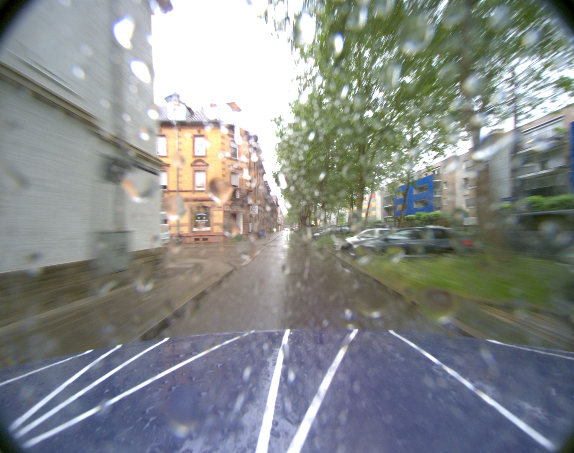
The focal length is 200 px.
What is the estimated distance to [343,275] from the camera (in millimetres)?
8508

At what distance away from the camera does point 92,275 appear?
411 centimetres

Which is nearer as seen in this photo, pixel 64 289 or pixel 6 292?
pixel 6 292

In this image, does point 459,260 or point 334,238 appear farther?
point 334,238

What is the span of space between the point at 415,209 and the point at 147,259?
46.7 meters

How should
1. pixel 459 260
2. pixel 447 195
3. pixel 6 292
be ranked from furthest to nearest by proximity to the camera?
pixel 447 195
pixel 459 260
pixel 6 292

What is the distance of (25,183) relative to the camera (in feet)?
10.7

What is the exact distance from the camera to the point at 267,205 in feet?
141

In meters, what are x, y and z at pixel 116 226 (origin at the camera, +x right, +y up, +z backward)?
(-4.44, 0.06, -5.22)

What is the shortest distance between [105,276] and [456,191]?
43716 millimetres

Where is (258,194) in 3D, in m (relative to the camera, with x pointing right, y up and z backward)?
(-4.44, 5.11, -30.10)

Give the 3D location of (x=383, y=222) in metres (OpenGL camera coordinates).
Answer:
(26.08, 1.65, -55.23)

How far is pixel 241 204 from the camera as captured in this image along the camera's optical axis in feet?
67.9

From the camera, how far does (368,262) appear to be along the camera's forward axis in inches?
314

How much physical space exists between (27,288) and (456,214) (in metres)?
44.1

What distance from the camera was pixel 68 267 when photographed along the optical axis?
3.86 metres

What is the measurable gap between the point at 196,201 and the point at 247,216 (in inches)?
196

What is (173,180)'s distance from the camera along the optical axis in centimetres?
1891

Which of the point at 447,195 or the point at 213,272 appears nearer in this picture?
the point at 213,272

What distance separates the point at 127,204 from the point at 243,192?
14807mm

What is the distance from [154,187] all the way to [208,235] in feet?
41.9

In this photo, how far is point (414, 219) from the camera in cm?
3725

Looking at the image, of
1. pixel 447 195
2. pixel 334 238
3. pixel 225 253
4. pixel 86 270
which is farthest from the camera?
pixel 447 195
